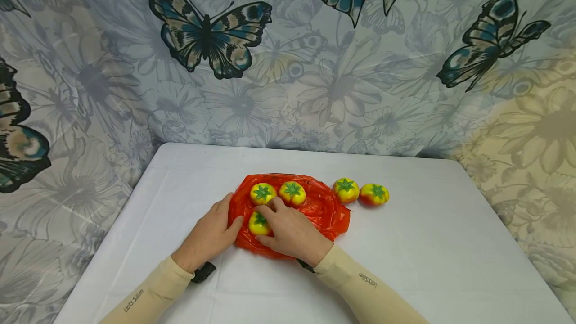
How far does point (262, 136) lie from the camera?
26.35 inches

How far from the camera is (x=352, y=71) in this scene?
1.594 ft

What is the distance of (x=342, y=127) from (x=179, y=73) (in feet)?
1.502

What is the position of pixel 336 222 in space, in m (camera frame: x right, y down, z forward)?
(0.130, 0.157, 0.494)

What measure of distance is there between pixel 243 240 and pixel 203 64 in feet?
1.430

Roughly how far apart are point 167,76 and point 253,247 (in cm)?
48.3

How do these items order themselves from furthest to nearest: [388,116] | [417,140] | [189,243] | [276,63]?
[417,140] → [388,116] → [276,63] → [189,243]

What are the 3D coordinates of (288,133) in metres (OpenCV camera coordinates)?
(0.023, -0.102, 0.689)

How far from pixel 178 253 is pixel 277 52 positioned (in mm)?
500

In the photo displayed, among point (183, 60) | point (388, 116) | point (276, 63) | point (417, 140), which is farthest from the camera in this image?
point (417, 140)

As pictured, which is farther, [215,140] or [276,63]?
[215,140]

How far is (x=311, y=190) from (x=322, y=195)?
1.38 inches

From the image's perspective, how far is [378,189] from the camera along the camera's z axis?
0.547 m

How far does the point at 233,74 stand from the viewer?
0.487m

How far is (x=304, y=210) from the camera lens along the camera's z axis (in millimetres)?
554

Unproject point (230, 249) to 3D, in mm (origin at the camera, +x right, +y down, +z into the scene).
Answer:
(-115, 221, 477)

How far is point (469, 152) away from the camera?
0.670 meters

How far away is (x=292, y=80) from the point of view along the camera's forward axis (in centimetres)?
53.5

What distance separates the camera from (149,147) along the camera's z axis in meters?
0.666

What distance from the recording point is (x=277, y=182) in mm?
583

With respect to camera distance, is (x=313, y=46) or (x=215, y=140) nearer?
(x=313, y=46)

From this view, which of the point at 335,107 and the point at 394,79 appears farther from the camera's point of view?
the point at 335,107

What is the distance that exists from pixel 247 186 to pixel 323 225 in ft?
0.713
